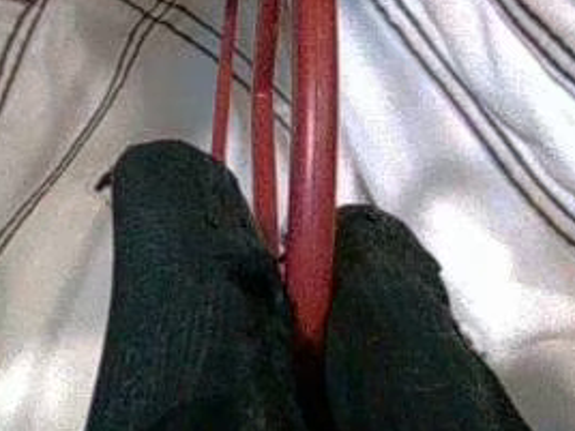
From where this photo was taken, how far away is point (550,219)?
I'd say 16.4 cm.

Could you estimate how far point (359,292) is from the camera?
Somewhere near 7.2 cm.

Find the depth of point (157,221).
7.6 cm, roughly.

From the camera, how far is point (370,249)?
Its depth is about 7.7 cm.

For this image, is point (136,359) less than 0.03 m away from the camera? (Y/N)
N.

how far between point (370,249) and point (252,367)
That's roughly 1.8 cm.

